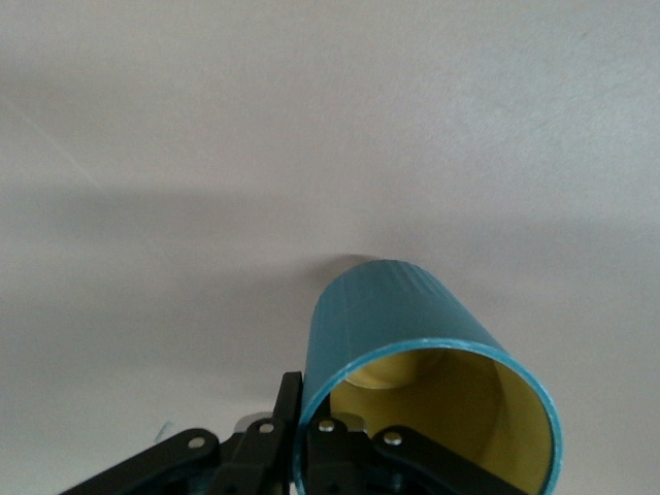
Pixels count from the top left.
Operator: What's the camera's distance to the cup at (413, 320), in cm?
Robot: 12.7 cm
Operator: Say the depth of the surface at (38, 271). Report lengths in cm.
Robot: 24.6 cm
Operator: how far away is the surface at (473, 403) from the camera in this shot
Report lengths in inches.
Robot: 6.7 in
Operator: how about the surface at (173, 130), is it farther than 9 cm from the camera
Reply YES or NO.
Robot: YES
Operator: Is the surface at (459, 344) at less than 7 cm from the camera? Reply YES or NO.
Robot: NO
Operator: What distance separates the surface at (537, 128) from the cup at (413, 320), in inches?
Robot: 6.0 in
